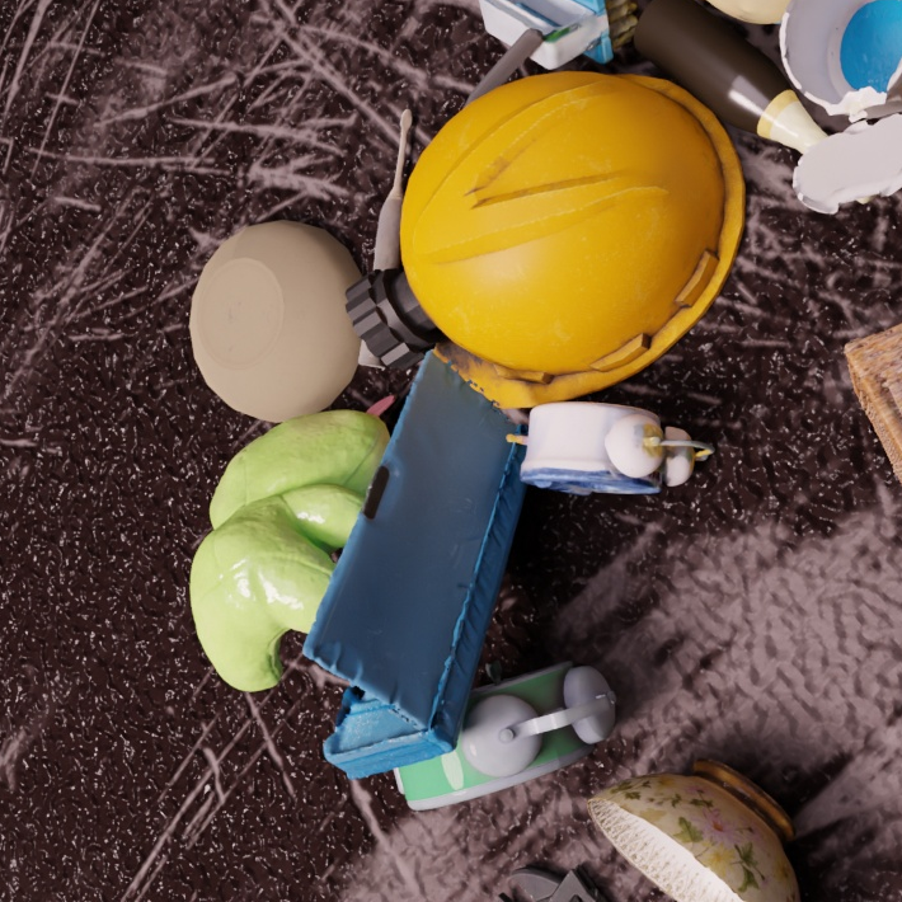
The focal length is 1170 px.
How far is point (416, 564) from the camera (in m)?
0.646
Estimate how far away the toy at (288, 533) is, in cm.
77.6
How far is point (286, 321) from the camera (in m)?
0.834
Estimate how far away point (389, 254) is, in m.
0.821
